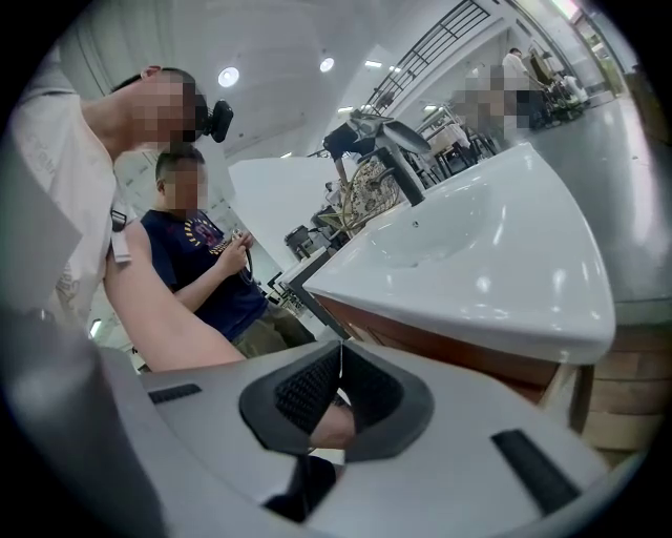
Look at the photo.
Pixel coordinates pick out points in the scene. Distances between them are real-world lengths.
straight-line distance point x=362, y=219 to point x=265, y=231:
9.9 feet
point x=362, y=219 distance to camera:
2.9 feet
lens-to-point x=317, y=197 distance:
12.4 feet
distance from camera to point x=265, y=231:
10.7 feet
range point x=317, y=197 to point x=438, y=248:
13.0 feet
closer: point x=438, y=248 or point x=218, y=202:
Point x=438, y=248
